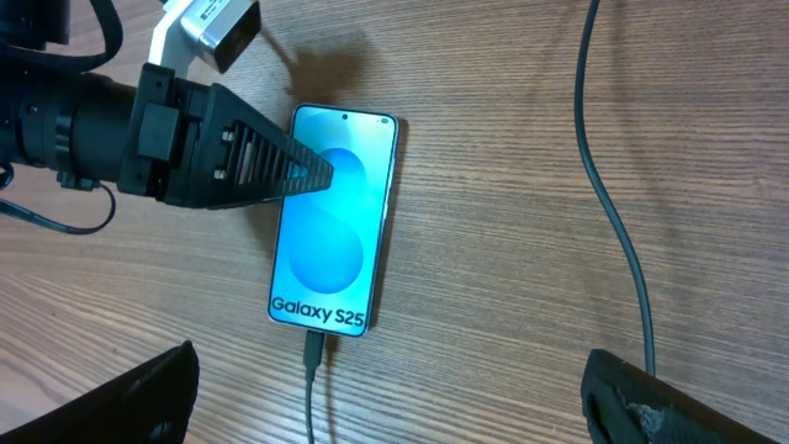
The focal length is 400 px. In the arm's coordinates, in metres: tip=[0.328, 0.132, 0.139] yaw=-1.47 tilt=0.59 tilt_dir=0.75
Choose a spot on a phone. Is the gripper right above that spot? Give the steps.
Phone: at (333, 220)
Going straight down, the gripper lands at: (488, 288)
Gap right in the image ~ -0.097 m
Gap up in the image ~ 0.041 m
Image right, in the arm's axes = (cos(yaw), sin(yaw)) = (cos(-1.47), sin(-1.47)) = (0.101, -0.995)
Image up, in the arm's axes = (-sin(yaw), cos(yaw)) = (0.995, 0.101)
Move = gap right * image right + gap up * image up = -0.097 * (0.101, -0.995) + 0.041 * (0.995, 0.101) = (0.031, 0.101) m
Target = tip + move = (0.328, 0.132) + (0.031, 0.101) = (0.359, 0.233) m
Length of the move = sqrt(0.031**2 + 0.101**2) = 0.106 m
Lined up (within 0.02 m)? 0.106 >= 0.02, so no
